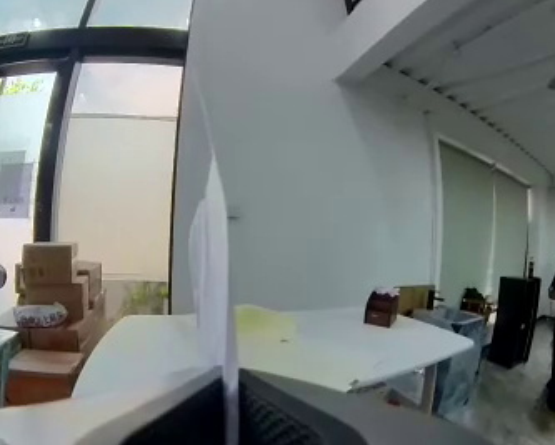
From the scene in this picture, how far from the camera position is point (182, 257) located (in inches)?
56.63

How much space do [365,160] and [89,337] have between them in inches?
87.11

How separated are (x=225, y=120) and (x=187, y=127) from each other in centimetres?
26.0

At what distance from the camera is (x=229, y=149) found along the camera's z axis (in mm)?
1598

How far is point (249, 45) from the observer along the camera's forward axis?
170.6cm

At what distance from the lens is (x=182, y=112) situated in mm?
1493

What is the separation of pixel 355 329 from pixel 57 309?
48.49 inches

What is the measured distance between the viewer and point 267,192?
5.513 feet

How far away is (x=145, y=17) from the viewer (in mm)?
1650

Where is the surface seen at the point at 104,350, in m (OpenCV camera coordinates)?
(-0.451, 0.340, 0.515)

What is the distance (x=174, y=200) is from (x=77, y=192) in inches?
31.69

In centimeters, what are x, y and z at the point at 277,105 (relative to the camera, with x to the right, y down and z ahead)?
(1.7, -83.8, 175.4)

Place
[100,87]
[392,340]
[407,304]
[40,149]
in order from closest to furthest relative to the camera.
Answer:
[392,340] < [40,149] < [100,87] < [407,304]

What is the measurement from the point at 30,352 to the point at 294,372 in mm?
1000

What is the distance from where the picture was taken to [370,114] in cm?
209.3

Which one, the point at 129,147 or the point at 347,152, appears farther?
the point at 347,152

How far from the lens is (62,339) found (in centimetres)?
72.1

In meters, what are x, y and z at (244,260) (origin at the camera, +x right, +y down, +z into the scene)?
(-0.211, 0.246, 1.592)

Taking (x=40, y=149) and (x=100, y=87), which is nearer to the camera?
(x=40, y=149)

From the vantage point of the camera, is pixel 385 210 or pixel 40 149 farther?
pixel 385 210

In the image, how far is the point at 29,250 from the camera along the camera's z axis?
2.446 ft

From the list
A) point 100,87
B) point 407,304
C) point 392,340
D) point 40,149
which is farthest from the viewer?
point 407,304

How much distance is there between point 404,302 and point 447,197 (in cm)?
143.7
